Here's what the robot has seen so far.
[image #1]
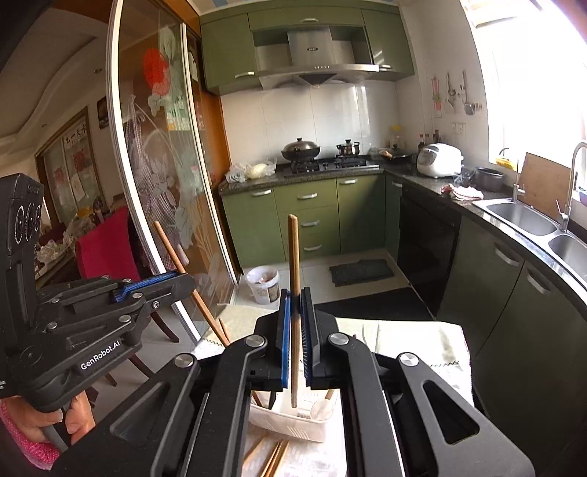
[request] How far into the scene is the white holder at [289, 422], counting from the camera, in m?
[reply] About 0.20 meters
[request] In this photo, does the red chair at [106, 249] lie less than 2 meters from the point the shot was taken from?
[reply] Yes
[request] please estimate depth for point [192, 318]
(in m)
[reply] About 0.99 meters
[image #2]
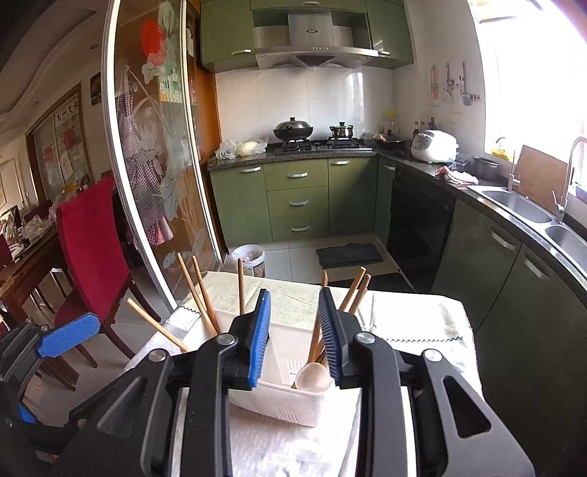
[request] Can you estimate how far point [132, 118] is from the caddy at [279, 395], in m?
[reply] About 0.98 meters
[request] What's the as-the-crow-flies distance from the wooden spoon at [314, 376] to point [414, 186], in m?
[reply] About 1.27 meters
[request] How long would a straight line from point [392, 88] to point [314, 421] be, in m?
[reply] About 2.50 meters
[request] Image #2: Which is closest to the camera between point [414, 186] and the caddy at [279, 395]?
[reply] The caddy at [279, 395]
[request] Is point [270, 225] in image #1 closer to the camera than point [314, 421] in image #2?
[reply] No
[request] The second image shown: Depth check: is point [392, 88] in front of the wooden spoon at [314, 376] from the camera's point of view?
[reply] No
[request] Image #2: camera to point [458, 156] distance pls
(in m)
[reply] About 1.14 meters
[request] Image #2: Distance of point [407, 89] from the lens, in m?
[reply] About 1.52 meters
